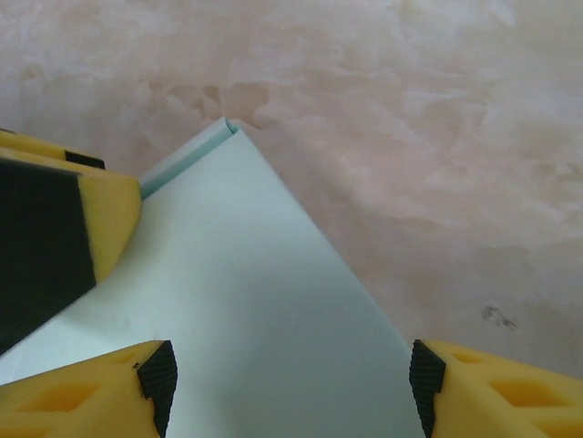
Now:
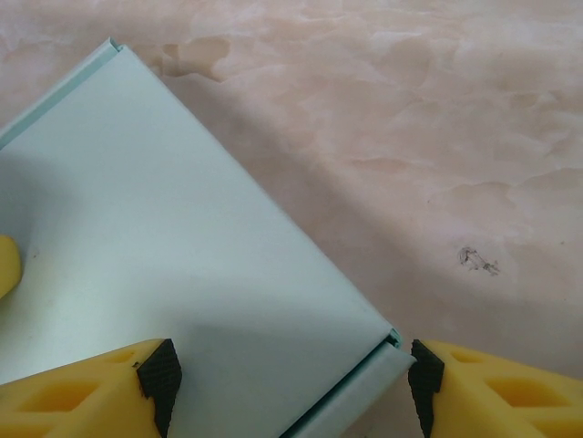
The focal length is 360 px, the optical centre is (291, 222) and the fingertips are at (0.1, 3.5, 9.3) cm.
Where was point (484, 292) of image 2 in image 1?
[503, 345]
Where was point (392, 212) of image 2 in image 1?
[424, 269]
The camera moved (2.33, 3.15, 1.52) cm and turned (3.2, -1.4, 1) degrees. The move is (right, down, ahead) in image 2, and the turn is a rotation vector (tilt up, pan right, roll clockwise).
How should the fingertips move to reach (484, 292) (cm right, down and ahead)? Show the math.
Match in image 1: (503, 345)
Lens distortion: small
With the camera's turn undone = (503, 345) rotated by (-3.2, 1.4, -1) degrees = (522, 366)
Shift in y = 366 - 292 = 74 px
Pixels from centre = 366 - 222 = 144 px
Depth = (focal length * move down - pixels from centre * move ahead) / shift = (360 * 3.15 - 144 * 1.52) / 74 = (1134 - 218.88) / 74 = 915.12 / 74 = 12.4 cm
Right of the camera = (x - centre x) * depth / focal length = (484 - 291) * 12.4 / 360 = 6.6 cm
Down from the camera = (y - centre y) * depth / focal length = (292 - 222) * 12.4 / 360 = 2.4 cm
Offset = (right, down, depth) - fingertips = (6.6, 2.4, 12.4) - (0.1, 3.5, 9.3) = (6.5, -1.1, 3.1) cm
Between the fingers? no
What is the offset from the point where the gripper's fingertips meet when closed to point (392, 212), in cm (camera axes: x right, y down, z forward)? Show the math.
Match in image 1: (424, 269)
Lens distortion: small
With the camera's turn undone = (424, 269) rotated by (-3.2, 1.4, -1) degrees = (436, 288)
Shift in y = 288 - 212 = 76 px
Pixels from centre = 288 - 222 = 66 px
Depth = (focal length * move down - pixels from centre * move ahead) / shift = (360 * 3.15 - 66 * 1.52) / 76 = (1134 - 100.32) / 76 = 1033.68 / 76 = 13.6 cm
Right of the camera = (x - centre x) * depth / focal length = (392 - 291) * 13.6 / 360 = 3.8 cm
Down from the camera = (y - centre y) * depth / focal length = (212 - 222) * 13.6 / 360 = -0.4 cm
Offset = (right, down, depth) - fingertips = (3.8, -0.4, 13.6) - (0.1, 3.5, 9.3) = (3.7, -3.9, 4.3) cm
Between the fingers? no
